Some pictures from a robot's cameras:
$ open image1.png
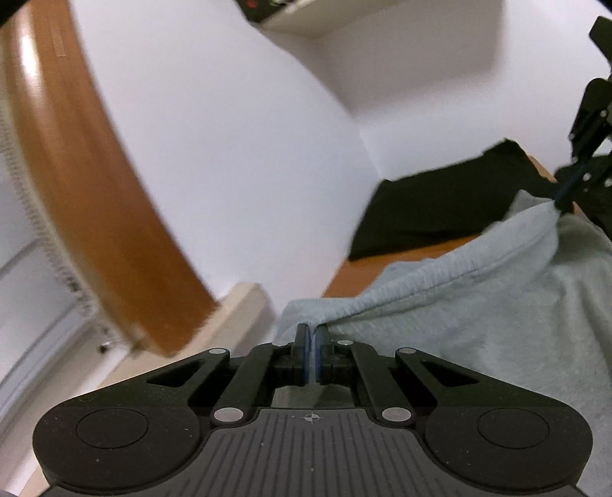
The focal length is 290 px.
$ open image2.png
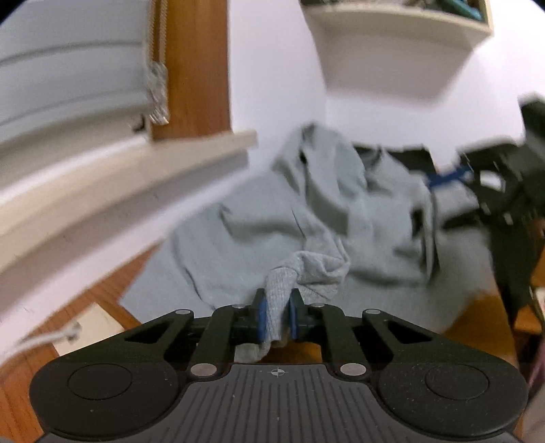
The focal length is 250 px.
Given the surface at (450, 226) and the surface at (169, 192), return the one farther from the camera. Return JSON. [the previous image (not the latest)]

{"estimate": "surface at (450, 226)"}

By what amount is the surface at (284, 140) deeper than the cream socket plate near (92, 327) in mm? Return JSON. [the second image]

{"estimate_mm": 417}

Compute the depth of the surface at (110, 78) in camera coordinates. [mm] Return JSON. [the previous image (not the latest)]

{"estimate_mm": 196}

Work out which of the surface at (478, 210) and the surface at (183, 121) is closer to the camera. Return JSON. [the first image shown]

{"estimate": "surface at (183, 121)"}

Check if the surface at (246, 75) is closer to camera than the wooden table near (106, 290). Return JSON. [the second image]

{"estimate": false}

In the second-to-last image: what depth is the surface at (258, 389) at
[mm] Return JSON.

{"estimate_mm": 71}

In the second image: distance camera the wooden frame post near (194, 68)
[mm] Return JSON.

{"estimate_mm": 281}

